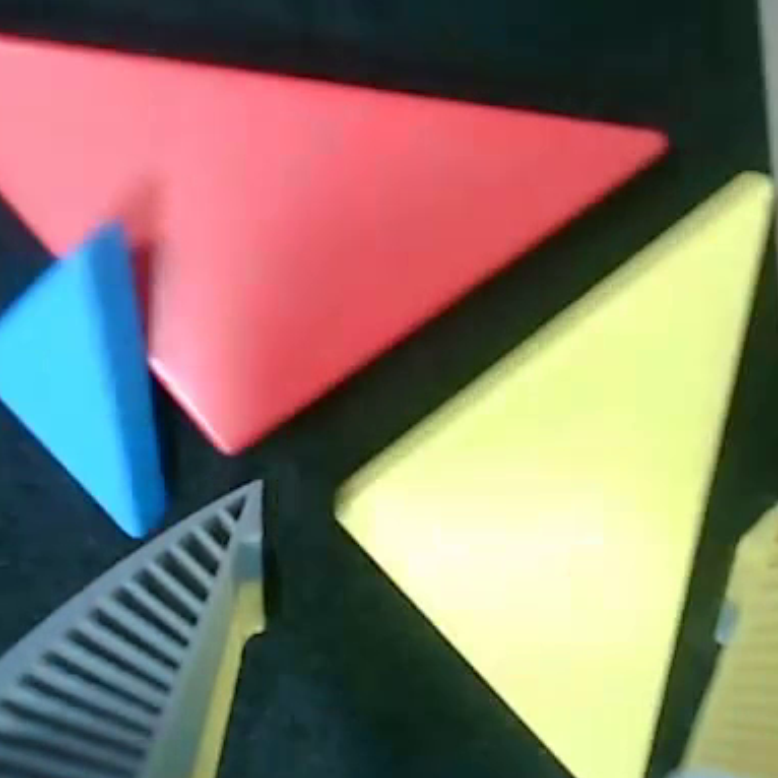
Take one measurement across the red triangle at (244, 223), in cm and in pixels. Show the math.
Physical size: about 4.7 cm
Endpoints: (213, 441), (266, 73)
Size in the image = sqrt((266 - 213)^2 + (441 - 73)^2) = 372 px
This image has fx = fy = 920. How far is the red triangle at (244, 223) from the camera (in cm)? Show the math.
Depth = focal length * physical size / size in the image = 920 * 4.7 / 372 = 11.6 cm
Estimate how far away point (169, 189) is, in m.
0.114
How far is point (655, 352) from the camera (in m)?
0.118
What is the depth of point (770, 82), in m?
0.110
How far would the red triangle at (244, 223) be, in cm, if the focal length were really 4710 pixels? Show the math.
Depth = focal length * physical size / size in the image = 4710 * 4.7 / 372 = 59.5 cm
